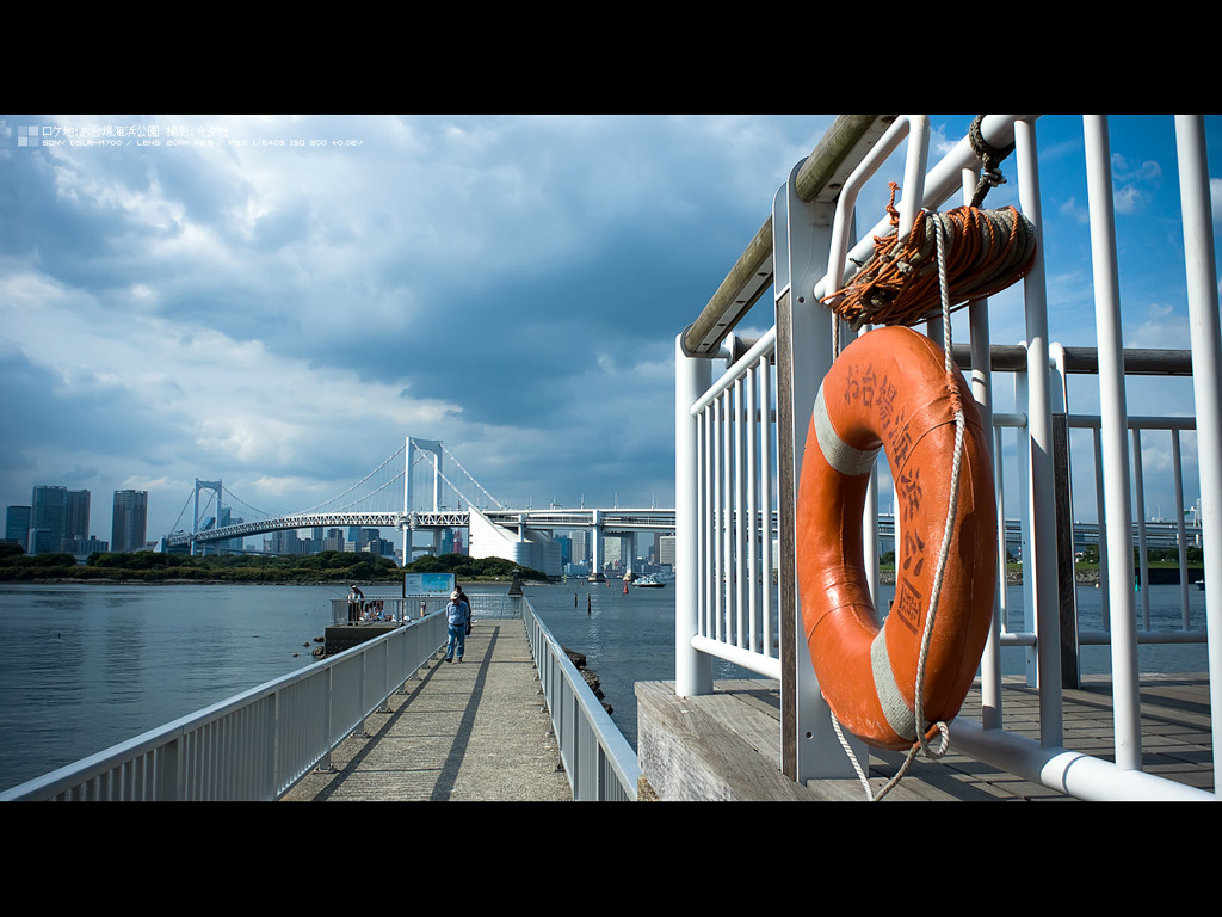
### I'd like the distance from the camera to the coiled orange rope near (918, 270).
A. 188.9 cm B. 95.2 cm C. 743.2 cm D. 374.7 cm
A.

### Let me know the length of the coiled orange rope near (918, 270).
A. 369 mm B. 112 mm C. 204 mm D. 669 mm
A.

